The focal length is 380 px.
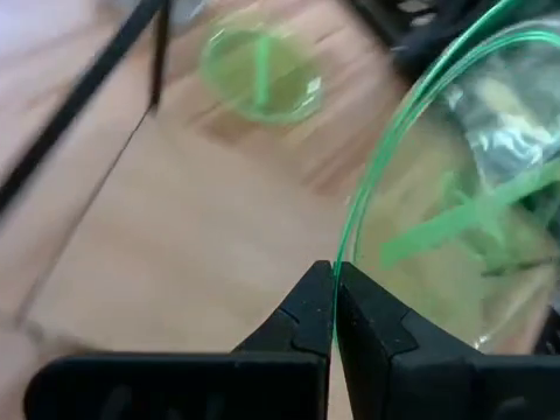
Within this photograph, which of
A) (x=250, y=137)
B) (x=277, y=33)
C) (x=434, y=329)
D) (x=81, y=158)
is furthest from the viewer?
(x=277, y=33)

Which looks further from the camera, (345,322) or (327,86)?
(327,86)

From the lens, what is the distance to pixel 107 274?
11.32 inches

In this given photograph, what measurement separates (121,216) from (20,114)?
14.3 cm

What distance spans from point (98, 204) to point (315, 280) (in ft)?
0.851

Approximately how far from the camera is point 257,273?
1.073ft

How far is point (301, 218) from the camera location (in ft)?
1.191

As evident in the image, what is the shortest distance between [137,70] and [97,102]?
0.178 ft

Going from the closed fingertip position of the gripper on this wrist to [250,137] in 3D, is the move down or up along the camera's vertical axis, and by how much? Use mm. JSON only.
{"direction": "up", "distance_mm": 100}

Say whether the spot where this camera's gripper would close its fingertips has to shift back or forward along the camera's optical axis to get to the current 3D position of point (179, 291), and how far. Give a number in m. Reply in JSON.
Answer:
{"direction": "forward", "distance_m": 0.193}

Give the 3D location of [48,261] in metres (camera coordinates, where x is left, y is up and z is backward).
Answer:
(0.187, -0.042, -0.315)

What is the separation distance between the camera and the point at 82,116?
1.188 ft

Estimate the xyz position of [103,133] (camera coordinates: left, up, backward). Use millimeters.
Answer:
(162, 70, -358)

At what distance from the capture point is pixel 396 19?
54.1 cm

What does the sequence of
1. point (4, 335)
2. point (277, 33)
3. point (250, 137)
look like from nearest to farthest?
point (4, 335), point (250, 137), point (277, 33)

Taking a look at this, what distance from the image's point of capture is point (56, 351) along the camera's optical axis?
295 millimetres

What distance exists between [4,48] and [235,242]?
27.5 centimetres

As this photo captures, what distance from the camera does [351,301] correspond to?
79 millimetres

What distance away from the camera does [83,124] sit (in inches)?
14.18

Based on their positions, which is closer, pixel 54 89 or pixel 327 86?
pixel 54 89

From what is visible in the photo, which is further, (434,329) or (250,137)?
(250,137)

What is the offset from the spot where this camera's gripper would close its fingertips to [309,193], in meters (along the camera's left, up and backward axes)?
(-0.015, 0.038, -0.289)

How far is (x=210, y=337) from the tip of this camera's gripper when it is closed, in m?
0.217

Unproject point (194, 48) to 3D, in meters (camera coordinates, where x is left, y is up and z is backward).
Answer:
(0.095, 0.180, -0.428)

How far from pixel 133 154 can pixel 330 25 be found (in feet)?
1.125

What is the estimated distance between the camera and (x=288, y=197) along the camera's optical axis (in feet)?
1.211

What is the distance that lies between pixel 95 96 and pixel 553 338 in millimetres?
625
